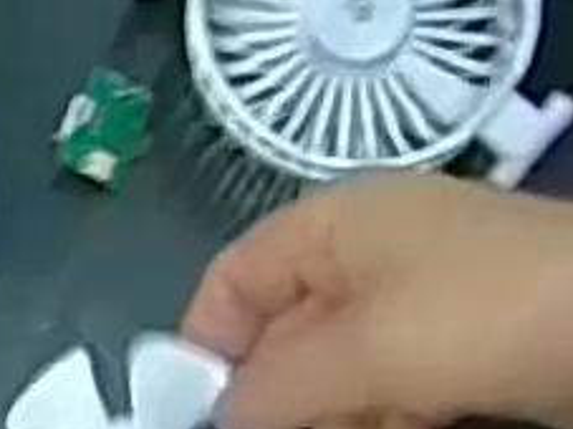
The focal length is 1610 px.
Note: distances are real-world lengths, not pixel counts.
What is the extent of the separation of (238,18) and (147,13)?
0.091ft

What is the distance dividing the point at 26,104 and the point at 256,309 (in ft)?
0.304

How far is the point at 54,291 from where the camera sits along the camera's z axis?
44.1 centimetres

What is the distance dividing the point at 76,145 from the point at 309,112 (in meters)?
0.065

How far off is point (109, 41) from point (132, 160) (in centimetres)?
3.5

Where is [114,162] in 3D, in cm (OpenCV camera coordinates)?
(-4.8, -1.4, 44.6)

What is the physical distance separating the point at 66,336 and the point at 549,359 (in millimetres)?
136

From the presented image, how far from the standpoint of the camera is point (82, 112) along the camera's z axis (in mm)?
447

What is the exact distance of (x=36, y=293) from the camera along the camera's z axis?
44.1cm

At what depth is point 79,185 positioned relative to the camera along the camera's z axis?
0.445m

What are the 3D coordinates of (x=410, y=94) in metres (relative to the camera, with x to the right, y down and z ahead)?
(0.034, -0.033, 0.442)

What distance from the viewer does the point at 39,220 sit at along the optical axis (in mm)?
444

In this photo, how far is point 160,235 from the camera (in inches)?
17.54

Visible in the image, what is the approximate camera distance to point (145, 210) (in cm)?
44.7

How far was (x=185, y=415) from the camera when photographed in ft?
1.349

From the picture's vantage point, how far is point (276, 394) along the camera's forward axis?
1.314ft

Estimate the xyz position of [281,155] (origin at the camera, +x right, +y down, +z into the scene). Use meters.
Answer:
(-0.001, -0.015, 0.410)

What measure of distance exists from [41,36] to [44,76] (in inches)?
0.51
